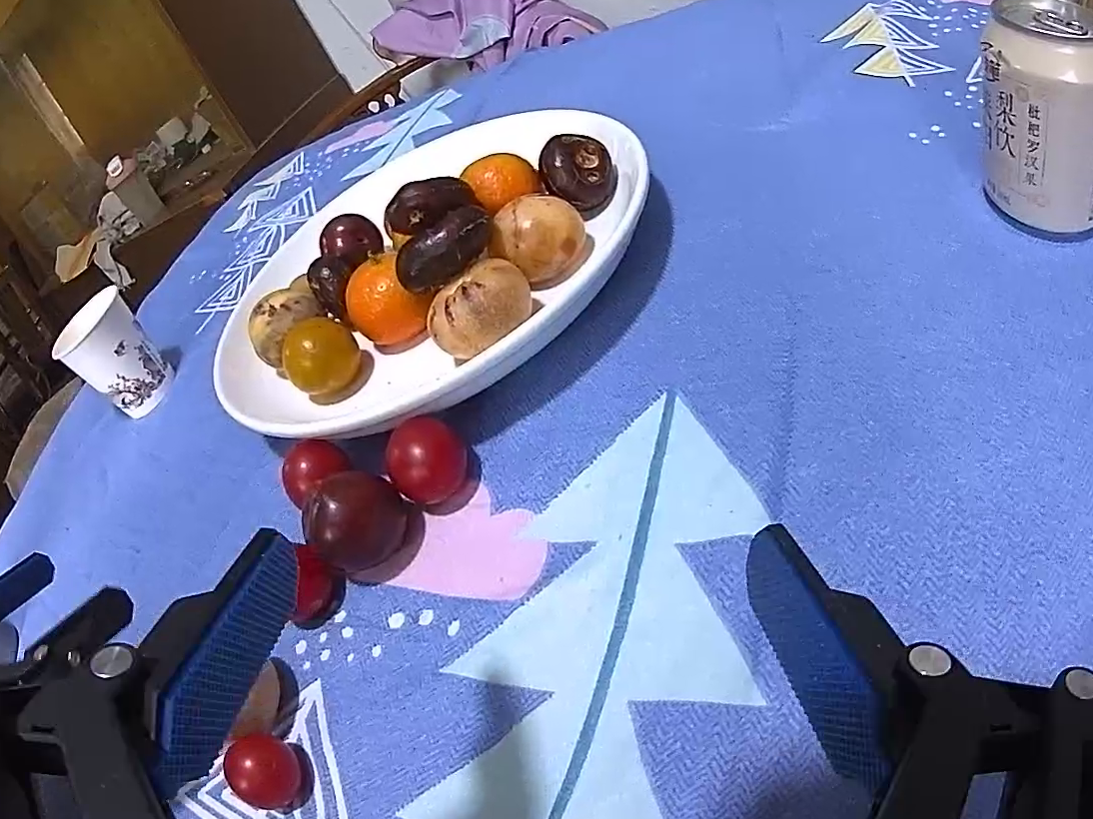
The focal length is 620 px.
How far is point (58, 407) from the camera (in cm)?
153.2
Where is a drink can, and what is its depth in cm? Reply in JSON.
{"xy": [1028, 120], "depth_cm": 16.0}
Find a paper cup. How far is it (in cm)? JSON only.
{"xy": [101, 346], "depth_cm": 35.8}
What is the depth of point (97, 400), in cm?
45.1
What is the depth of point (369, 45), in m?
1.367
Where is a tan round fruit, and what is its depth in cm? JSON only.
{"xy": [479, 305], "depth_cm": 23.4}
